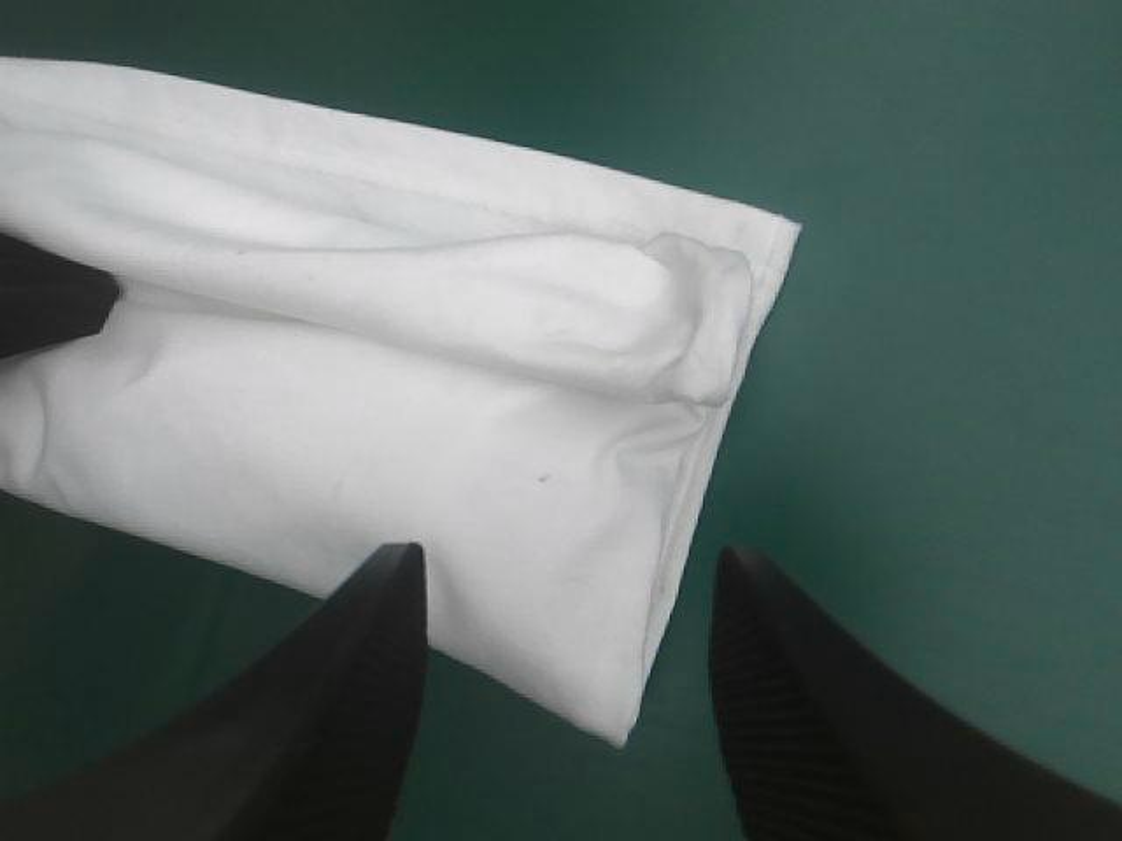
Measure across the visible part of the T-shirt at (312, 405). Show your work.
True size ≈ 14.7 cm
Endpoints: (256, 575), (406, 125)
Size in pixels = sqrt((406 - 256)^2 + (575 - 125)^2) = 474 px
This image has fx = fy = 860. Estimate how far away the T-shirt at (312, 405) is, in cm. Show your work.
Depth = focal length * true size / size in pixels = 860 * 14.7 / 474 = 26.7 cm
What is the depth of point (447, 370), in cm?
24.7
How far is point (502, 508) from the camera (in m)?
0.230
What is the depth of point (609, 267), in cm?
23.8
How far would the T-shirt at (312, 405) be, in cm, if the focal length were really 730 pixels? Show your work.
Depth = focal length * true size / size in pixels = 730 * 14.7 / 474 = 22.6 cm
